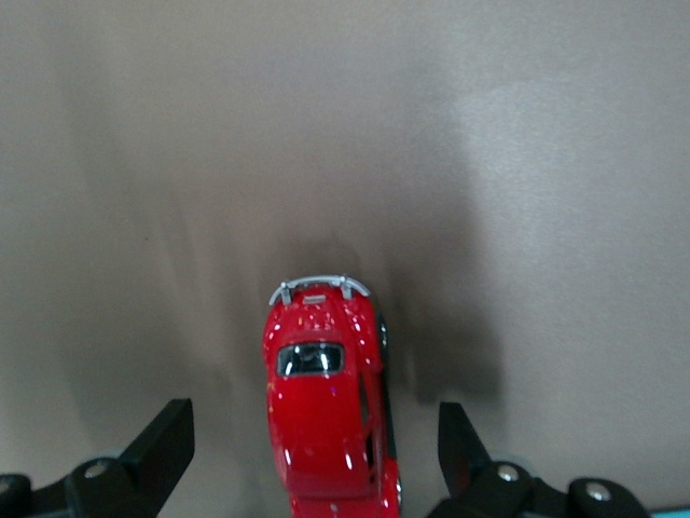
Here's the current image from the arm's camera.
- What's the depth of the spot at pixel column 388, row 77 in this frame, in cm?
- 15 centimeters
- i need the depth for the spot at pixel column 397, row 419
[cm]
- 18 centimeters
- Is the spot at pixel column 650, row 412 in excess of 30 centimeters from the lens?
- no
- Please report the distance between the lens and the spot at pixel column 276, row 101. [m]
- 0.16 meters
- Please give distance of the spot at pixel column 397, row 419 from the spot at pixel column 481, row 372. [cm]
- 4 centimeters
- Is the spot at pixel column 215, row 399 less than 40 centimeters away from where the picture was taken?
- yes
